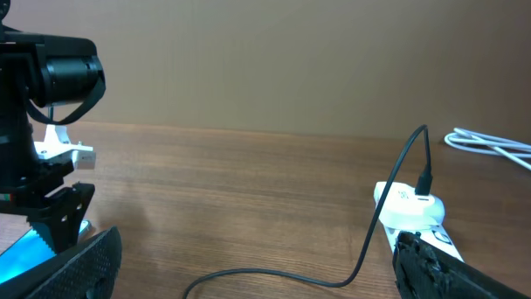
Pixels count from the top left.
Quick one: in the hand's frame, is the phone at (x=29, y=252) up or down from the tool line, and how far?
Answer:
176 millimetres down
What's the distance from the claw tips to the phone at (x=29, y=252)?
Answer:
355 millimetres
